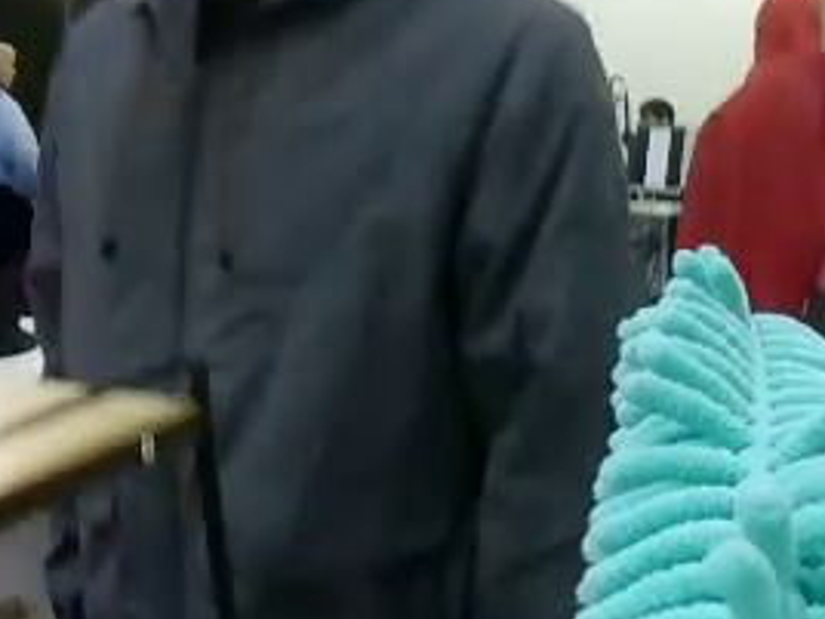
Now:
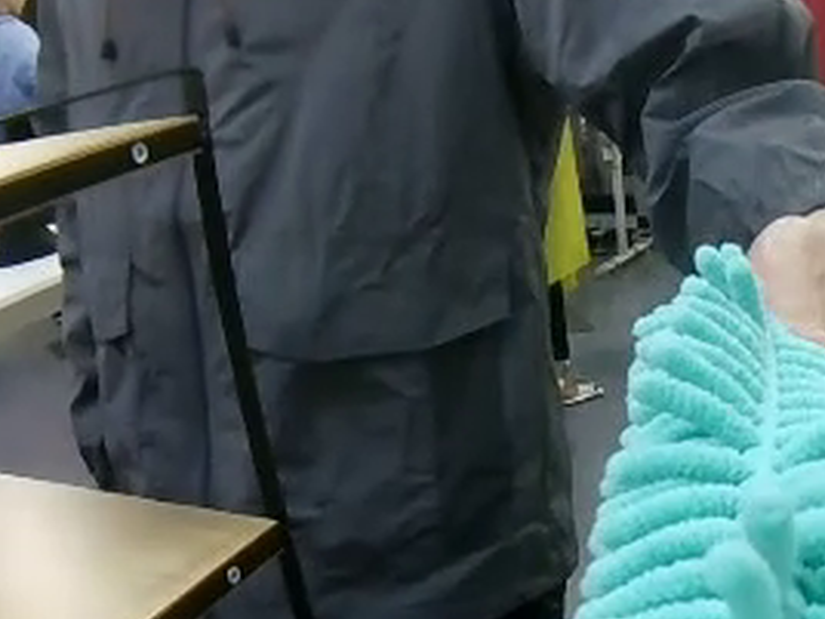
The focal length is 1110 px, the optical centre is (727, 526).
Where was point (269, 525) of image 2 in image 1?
out of view
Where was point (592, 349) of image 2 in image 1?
hidden
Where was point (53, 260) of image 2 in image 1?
[22, 361]
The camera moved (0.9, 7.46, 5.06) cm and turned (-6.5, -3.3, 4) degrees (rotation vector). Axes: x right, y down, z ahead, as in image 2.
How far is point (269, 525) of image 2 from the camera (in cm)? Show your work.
In image 1: out of view, so can't triangulate
Depth: about 46.5 cm
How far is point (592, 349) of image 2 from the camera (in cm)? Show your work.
In image 1: hidden, so can't triangulate
Depth: about 353.6 cm
